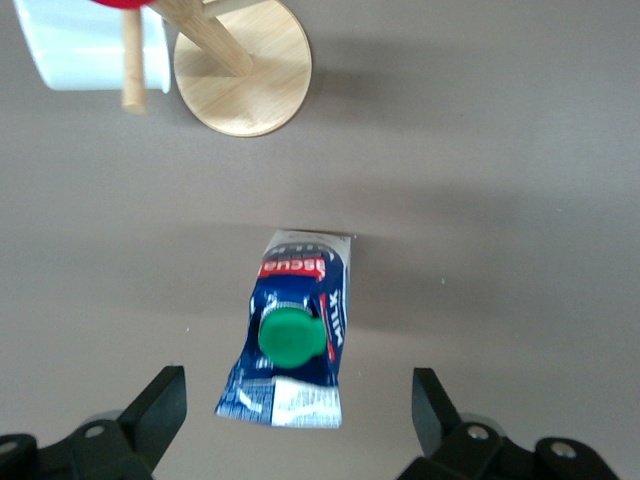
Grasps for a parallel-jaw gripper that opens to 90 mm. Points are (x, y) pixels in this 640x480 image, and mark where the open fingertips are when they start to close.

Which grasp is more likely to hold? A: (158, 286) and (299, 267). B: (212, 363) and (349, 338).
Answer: B

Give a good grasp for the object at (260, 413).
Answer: [[223, 347], [355, 358]]

